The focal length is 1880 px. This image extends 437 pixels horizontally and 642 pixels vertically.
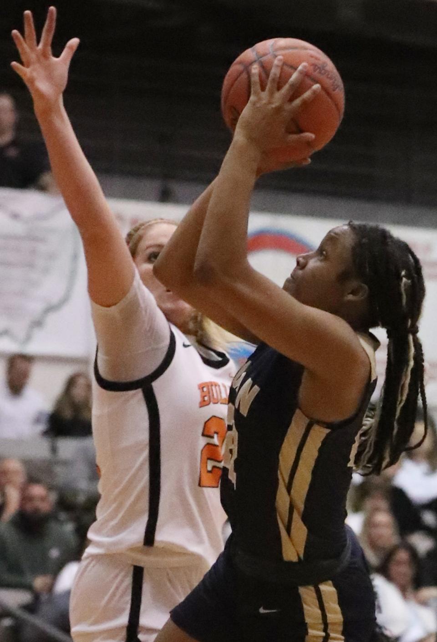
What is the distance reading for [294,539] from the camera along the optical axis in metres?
4.15

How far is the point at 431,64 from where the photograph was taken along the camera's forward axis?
19091mm

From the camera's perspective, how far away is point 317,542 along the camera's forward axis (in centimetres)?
418

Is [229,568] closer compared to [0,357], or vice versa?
[229,568]

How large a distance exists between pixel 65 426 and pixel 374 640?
964 cm

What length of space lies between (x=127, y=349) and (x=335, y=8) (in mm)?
13094

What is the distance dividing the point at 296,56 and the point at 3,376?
390 inches

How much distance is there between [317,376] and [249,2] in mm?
13684

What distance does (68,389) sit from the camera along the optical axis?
46.2ft

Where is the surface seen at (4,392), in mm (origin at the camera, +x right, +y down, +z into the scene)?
(-1596, 531, 13975)

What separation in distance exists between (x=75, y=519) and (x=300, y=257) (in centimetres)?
864

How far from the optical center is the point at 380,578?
12.5 metres

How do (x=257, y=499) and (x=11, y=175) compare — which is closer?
(x=257, y=499)

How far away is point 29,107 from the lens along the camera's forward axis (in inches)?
650

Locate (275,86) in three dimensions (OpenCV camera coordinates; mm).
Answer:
(125, -512, 4090)

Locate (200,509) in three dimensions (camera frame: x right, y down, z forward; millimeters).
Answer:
(-46, 492, 4879)

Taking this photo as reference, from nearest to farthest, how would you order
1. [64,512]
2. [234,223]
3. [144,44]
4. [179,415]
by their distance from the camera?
[234,223] → [179,415] → [64,512] → [144,44]

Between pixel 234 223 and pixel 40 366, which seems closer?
pixel 234 223

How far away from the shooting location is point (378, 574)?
12.6 metres

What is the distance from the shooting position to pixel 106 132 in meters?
16.9

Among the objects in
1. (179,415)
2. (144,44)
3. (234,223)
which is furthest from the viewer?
(144,44)

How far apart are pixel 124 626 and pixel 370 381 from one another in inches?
41.3

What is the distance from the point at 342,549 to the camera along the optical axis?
14.1ft
